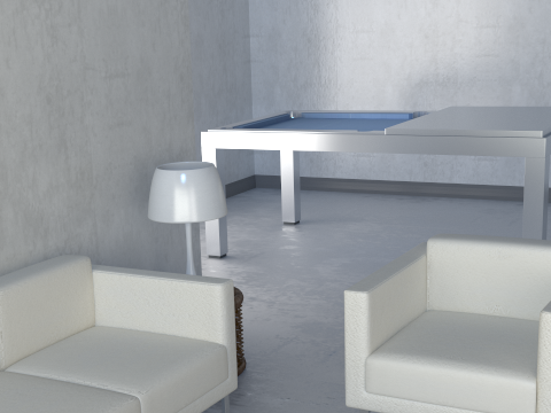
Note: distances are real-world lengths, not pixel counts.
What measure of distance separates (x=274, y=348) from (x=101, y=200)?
1.11 metres

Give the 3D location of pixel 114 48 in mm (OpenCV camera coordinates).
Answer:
(-702, -685, 4436)

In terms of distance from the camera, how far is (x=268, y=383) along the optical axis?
4.36m

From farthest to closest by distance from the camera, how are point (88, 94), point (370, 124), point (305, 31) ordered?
1. point (305, 31)
2. point (370, 124)
3. point (88, 94)

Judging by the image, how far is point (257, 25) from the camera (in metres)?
8.81

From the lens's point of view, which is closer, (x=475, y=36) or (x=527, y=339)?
(x=527, y=339)

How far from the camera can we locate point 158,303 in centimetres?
387

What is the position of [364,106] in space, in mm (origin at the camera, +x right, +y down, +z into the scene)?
(713, -811, 8510)

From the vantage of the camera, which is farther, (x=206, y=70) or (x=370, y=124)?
(x=206, y=70)

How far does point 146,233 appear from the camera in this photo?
186 inches

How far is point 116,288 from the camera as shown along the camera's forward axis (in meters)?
3.96

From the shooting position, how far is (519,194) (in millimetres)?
8063

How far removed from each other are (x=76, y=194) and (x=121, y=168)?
34 centimetres

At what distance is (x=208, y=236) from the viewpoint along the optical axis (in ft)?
21.6

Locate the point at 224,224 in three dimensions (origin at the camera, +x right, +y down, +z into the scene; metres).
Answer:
(-0.33, 0.12, 6.58)

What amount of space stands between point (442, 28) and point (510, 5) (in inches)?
20.7

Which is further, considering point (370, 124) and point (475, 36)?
point (475, 36)

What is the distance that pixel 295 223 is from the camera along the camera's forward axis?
7.52 m

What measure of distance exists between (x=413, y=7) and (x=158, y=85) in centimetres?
389

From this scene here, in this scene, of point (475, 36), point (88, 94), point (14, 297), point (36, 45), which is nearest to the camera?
point (14, 297)

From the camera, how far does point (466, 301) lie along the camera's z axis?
4022 mm

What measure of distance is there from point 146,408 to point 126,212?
1455mm

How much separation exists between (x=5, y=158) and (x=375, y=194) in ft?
16.7
